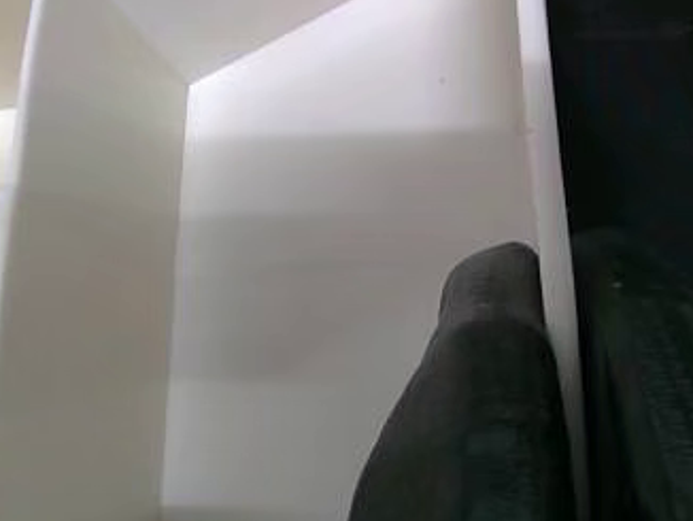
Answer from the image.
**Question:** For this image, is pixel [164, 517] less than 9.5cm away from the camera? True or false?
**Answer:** False

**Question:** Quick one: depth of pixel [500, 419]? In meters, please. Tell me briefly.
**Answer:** The estimated depth of pixel [500, 419] from the camera is 0.067m.

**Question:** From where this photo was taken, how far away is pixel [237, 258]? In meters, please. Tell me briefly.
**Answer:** From where the picture was taken, pixel [237, 258] is about 0.152m away.

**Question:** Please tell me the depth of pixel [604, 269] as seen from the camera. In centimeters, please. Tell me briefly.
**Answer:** Seen from the camera, pixel [604, 269] lies at a depth of 7.1cm.

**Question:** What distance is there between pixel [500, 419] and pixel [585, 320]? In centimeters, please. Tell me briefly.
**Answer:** In the real scene, pixel [500, 419] and pixel [585, 320] are separated by 1.1cm, point to point.

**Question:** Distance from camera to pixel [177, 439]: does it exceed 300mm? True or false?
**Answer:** False

